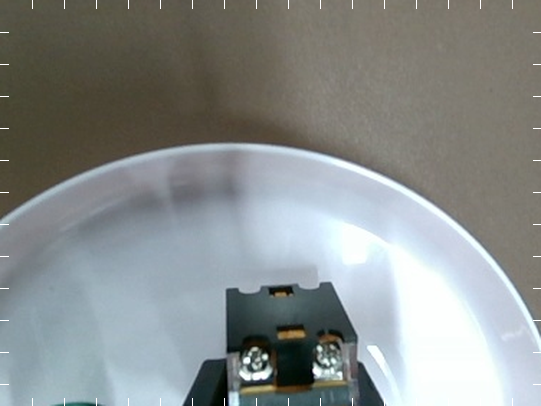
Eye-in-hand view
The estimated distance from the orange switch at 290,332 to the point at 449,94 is 8.2 cm.
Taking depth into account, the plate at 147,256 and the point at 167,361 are 3.0 cm apart.
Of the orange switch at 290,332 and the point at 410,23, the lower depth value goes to the orange switch at 290,332.
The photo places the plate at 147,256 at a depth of 15.1 cm.
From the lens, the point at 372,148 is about 15.7 cm away.
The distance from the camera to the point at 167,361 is 15.7 cm.
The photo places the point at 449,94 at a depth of 15.6 cm.
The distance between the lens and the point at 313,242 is 15.3 cm.
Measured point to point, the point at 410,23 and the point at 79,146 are 9.7 cm apart.
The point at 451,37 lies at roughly 15.4 cm from the camera.
